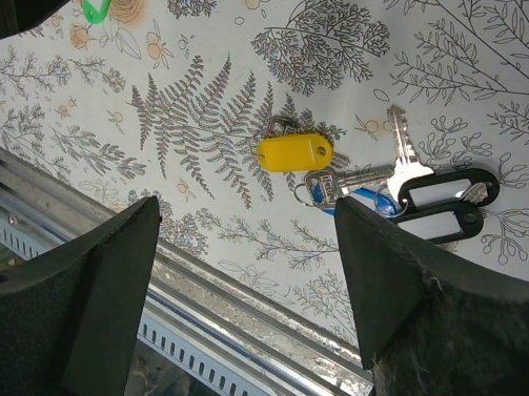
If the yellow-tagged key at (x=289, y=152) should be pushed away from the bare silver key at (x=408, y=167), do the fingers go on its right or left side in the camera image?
right
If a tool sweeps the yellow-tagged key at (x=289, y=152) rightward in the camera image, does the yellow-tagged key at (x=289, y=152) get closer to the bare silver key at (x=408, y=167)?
yes
